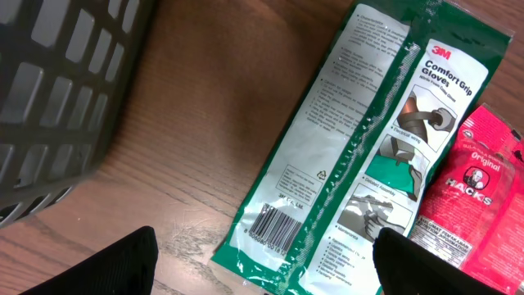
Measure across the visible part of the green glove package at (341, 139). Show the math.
True size ≈ 12.6 cm
Opposite edges: (293, 114), (426, 185)
Apparent size = √((426 - 293)² + (185 - 114)²) = 151 px
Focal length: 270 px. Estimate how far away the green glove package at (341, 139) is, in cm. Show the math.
Distance = focal length · true size / apparent size = 270 · 12.6 / 151 = 22.5 cm
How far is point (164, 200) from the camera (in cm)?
23.1
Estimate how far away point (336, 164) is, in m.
0.223
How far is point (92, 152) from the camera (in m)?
0.201
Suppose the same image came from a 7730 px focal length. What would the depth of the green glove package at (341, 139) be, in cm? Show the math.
Distance = focal length · true size / apparent size = 7730 · 12.6 / 151 = 645.0 cm
